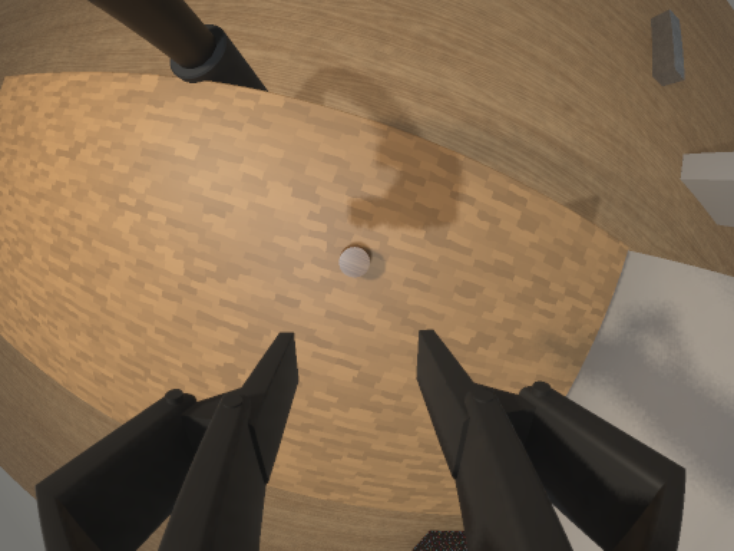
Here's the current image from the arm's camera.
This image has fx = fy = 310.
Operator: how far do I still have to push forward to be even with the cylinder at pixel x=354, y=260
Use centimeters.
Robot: 26.2 cm
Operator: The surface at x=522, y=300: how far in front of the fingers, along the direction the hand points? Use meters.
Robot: 0.292 m
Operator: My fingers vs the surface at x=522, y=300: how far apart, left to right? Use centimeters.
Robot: Right 24.1 cm
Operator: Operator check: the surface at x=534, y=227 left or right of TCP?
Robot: Right
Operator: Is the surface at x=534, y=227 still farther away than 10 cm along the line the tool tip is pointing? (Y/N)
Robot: Y
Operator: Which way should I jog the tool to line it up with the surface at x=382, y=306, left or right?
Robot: Right
